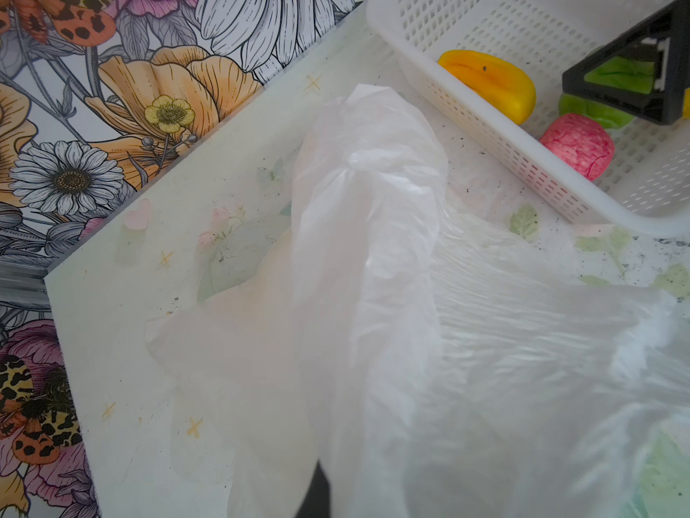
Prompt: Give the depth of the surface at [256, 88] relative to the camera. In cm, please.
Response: 48.2 cm or so.

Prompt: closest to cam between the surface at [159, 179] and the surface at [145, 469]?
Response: The surface at [145, 469] sits closer.

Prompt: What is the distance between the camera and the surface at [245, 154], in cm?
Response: Close to 44.1 cm.

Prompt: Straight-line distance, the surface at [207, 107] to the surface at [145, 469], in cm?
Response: Just about 47.7 cm.

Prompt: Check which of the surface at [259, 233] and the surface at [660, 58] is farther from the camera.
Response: The farther one is the surface at [259, 233].

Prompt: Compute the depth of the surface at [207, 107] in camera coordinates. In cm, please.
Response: It's 46.3 cm away.

